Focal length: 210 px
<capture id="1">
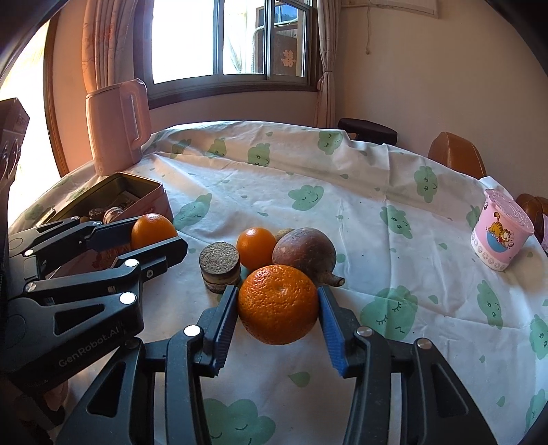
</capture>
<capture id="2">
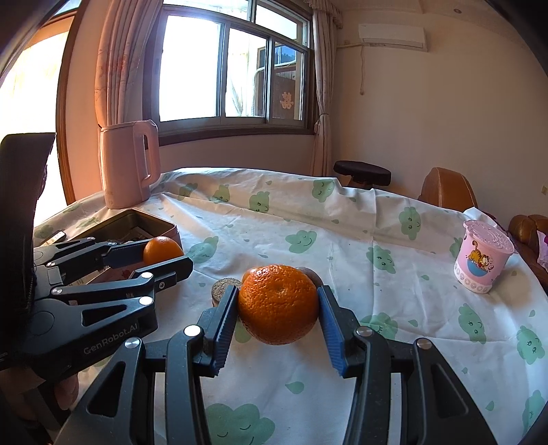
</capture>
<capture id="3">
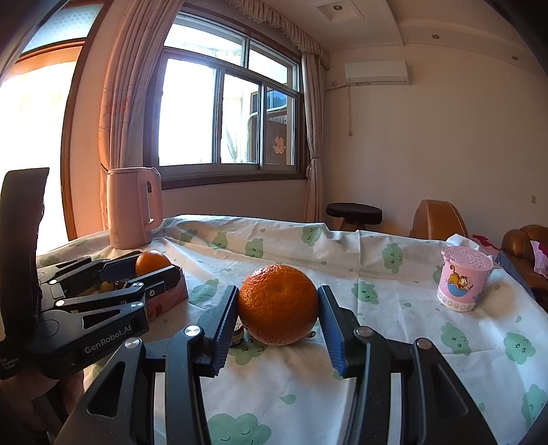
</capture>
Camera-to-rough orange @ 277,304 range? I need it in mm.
99 mm

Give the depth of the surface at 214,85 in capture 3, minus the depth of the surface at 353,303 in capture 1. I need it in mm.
1197 mm

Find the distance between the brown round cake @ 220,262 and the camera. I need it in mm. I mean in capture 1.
153 mm

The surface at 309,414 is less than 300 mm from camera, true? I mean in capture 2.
yes

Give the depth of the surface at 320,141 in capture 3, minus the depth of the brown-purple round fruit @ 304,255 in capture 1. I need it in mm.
2130 mm

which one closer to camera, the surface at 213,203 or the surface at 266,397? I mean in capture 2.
the surface at 266,397

